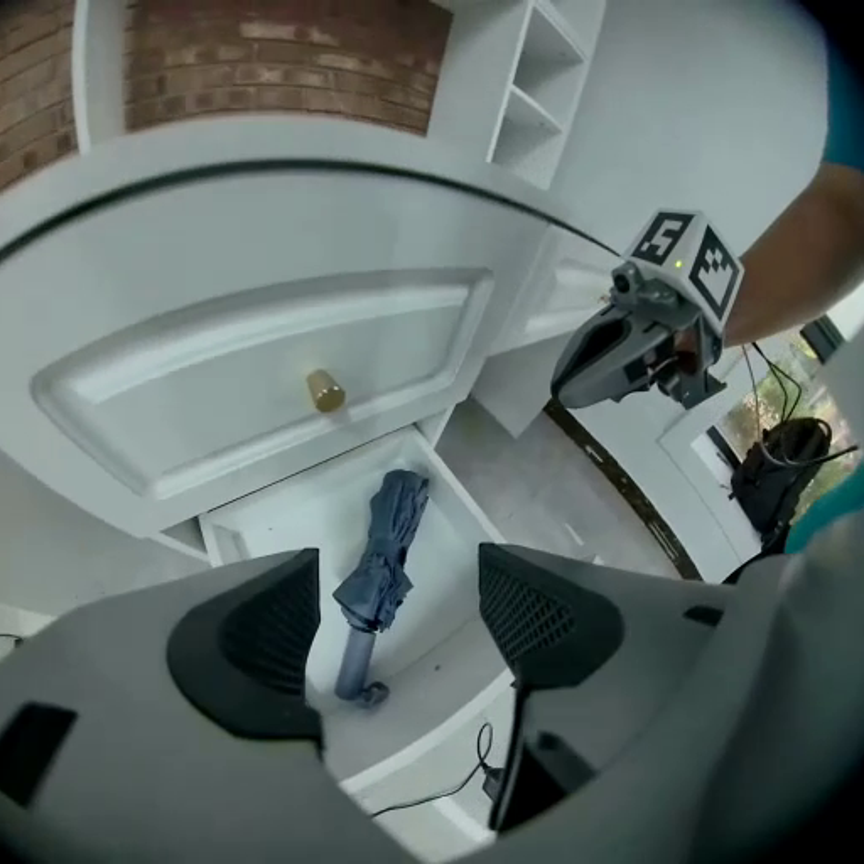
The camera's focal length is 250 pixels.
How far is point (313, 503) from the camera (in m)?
0.390
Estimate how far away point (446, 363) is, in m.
0.238
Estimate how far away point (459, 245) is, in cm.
14.1
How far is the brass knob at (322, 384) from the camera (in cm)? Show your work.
Real span: about 2.9 cm
Endpoints: (315, 370), (335, 410)
Span in pixels = sqrt((335 - 315)^2 + (410 - 370)^2) = 45 px
Distance = focal length * real span / span in pixels = 250 * 2.9 / 45 = 16.1 cm
